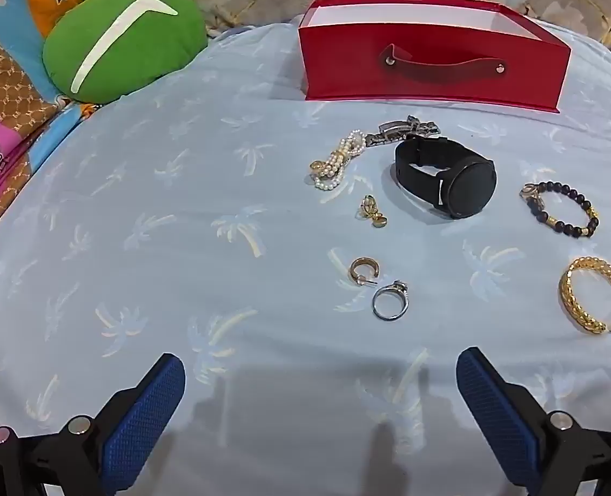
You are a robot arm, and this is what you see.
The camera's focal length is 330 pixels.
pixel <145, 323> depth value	20.1 cm
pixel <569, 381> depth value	13.0 cm
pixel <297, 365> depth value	17.0 cm
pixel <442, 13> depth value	42.8 cm
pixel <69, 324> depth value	20.9 cm
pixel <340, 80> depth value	34.3 cm
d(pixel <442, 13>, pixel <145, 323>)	60.9 cm
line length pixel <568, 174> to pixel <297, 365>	28.8 cm
